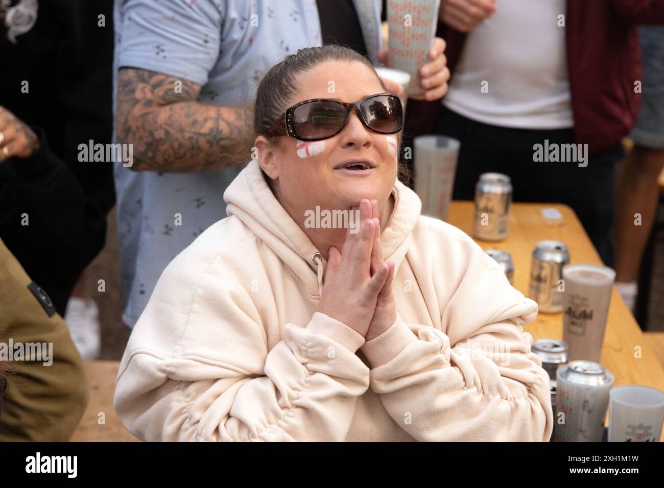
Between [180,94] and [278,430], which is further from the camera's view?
[180,94]

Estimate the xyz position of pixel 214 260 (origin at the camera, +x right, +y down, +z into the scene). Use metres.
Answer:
(-0.21, 0.03, 1.49)

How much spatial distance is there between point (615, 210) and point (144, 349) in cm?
260

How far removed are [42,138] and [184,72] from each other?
664mm

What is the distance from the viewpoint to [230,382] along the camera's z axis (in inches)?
56.7

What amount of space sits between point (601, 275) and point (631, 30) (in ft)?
4.61

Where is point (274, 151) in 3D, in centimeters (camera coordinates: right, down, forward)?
(-10, -17, 152)

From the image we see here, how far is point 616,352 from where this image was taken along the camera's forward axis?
2.24 meters

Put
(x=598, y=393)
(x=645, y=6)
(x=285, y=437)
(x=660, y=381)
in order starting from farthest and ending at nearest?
(x=645, y=6) > (x=660, y=381) > (x=598, y=393) > (x=285, y=437)

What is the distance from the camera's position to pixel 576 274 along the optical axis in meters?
2.25

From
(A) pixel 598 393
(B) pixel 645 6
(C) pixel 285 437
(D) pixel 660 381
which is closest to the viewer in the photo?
(C) pixel 285 437

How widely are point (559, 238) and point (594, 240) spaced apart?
0.61 meters

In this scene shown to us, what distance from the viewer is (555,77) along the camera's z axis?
3.20m

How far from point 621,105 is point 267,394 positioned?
2.36 m

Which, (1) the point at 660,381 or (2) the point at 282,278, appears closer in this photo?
(2) the point at 282,278

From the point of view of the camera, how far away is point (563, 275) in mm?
2303

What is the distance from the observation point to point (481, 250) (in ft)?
5.35

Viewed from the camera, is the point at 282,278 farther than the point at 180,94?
No

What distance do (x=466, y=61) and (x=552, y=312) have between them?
1.22m

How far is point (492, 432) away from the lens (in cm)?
146

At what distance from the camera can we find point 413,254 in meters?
1.59

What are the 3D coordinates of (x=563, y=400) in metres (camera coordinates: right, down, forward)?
(0.48, 0.32, 1.75)

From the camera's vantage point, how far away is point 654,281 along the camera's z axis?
196 inches
